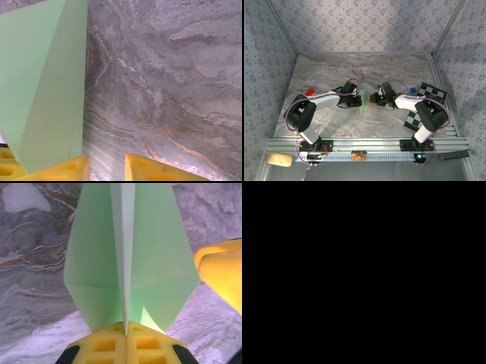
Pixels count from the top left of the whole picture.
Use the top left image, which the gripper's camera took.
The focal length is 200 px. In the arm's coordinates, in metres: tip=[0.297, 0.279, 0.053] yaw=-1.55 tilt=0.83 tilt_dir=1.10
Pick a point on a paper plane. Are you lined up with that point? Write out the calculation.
Paper plane: pixel (38, 84)
Going straight down, the gripper lands at: (149, 143)
Offset right in the picture ~ -0.046 m
Offset up in the picture ~ 0.037 m
Picture right, in the arm's axes = (cos(yaw), sin(yaw)) = (cos(-1.55), sin(-1.55)) = (0.021, -1.000)
Picture up, in the arm's axes = (-sin(yaw), cos(yaw)) = (1.000, 0.021)
Move = offset right * picture right + offset up * picture up = -0.046 * (0.021, -1.000) + 0.037 * (1.000, 0.021) = (0.036, 0.047) m
Target = tip + move = (0.297, 0.279) + (0.036, 0.047) = (0.333, 0.326) m
Distance to move = sqrt(0.036**2 + 0.047**2) = 0.059 m
Lined up (within 0.02 m)? 0.059 >= 0.02, so no
